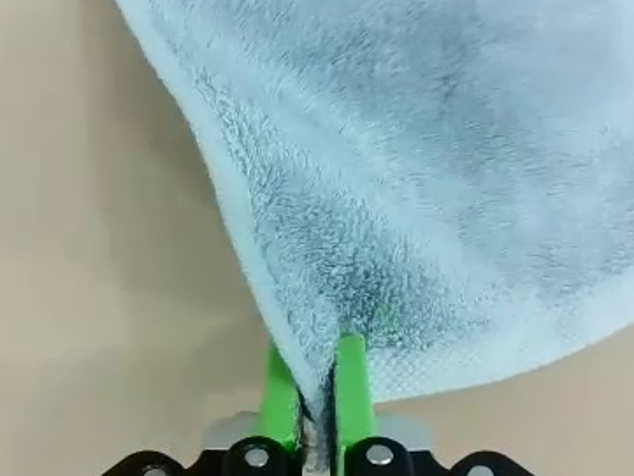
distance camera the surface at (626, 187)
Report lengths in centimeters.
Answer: 18.0cm
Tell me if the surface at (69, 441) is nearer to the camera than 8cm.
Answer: No
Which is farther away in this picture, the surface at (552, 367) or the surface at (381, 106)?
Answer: The surface at (552, 367)
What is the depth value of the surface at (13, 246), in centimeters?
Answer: 15.9cm
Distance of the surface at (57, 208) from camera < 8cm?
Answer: No
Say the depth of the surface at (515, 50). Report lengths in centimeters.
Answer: 15.7cm
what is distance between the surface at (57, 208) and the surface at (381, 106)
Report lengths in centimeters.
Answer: 8.8cm
